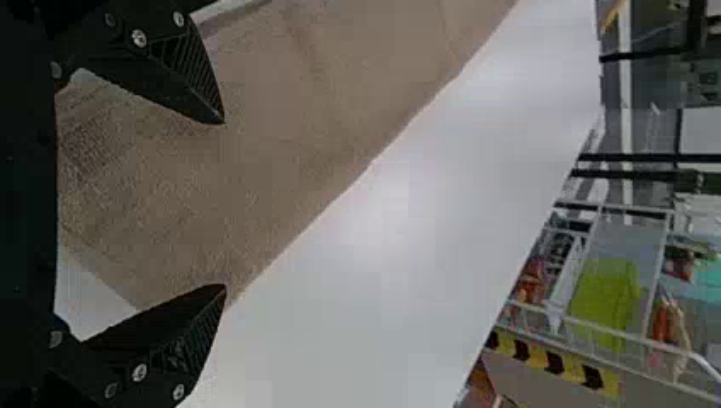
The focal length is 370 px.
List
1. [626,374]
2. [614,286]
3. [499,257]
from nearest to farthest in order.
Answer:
[499,257] → [614,286] → [626,374]

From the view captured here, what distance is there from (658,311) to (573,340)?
0.377 meters

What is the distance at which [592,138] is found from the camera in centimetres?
413.7

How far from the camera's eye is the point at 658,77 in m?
6.634

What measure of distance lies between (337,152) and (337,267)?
0.111 m

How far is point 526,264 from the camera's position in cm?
181.0

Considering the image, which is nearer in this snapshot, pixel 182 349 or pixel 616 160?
pixel 182 349

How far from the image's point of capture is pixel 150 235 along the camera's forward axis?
0.735 feet

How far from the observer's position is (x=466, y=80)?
489 millimetres

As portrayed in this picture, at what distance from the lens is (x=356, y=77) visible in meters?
0.334

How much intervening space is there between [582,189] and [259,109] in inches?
178.19

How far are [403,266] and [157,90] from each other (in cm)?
32.8

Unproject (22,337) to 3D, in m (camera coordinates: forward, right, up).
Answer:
(0.083, -0.078, -0.031)

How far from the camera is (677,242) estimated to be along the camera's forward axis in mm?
1643

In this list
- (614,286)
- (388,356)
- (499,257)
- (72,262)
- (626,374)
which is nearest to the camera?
(72,262)

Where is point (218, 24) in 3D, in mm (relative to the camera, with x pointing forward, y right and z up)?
(248, -100, 120)

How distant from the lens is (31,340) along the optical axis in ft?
0.278

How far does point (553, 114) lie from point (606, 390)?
6.168 ft

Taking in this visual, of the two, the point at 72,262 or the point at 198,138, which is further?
the point at 198,138

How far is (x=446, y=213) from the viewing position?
0.488 meters

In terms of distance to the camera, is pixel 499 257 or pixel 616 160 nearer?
pixel 499 257

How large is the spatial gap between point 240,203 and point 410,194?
0.705 ft

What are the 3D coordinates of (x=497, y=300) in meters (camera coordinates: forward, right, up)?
(0.634, 0.226, -0.168)
